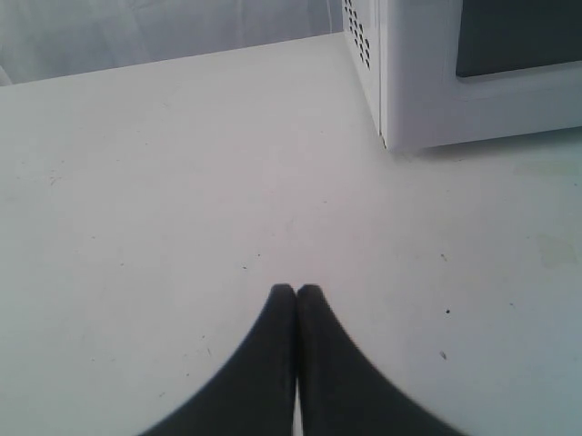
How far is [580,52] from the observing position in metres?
0.392

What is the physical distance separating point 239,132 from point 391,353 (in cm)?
33.3

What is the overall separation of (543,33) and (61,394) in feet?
1.486

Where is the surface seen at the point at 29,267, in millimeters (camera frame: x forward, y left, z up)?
(395, 227, -61)

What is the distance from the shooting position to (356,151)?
0.470 metres

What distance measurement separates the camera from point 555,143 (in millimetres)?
434

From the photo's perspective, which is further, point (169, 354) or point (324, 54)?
point (324, 54)

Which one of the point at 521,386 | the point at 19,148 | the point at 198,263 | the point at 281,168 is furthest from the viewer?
the point at 19,148

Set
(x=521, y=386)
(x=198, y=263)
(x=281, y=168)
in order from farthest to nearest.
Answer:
(x=281, y=168) > (x=198, y=263) > (x=521, y=386)

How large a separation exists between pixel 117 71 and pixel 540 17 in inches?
24.21

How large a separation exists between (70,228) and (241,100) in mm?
272

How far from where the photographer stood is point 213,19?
0.806 m

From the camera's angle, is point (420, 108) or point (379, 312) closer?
point (379, 312)

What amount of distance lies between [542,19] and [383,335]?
0.290 metres

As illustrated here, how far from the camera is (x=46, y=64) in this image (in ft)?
2.797

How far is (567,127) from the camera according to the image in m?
0.431

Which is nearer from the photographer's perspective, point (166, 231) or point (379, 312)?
point (379, 312)

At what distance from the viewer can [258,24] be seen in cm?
80.5

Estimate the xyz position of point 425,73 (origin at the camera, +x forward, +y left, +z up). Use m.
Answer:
(0.384, -0.116, 0.107)

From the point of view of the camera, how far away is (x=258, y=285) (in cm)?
33.9

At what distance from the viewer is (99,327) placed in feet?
1.070

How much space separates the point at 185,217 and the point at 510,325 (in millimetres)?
279

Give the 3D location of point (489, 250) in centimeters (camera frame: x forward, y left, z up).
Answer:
(33.9, -15.1, -3.9)
